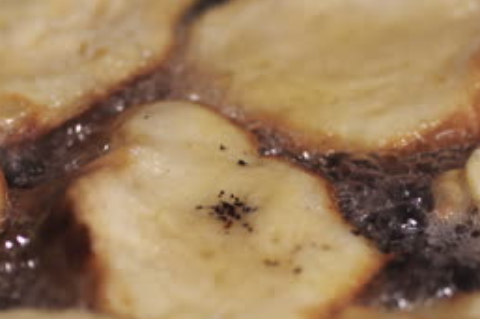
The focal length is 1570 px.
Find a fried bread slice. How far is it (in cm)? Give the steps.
Position in the image: (213, 234)
Opposite edges: (86, 174), (348, 297)
Apparent size = √((348 - 86)² + (297 - 174)²) = 289 px
True size ≈ 7.0 cm
Depth = focal length × true size / apparent size = 1570 × 7.0 / 289 = 38.0 cm
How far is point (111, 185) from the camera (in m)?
0.383
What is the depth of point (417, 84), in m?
0.435
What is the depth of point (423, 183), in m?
0.416
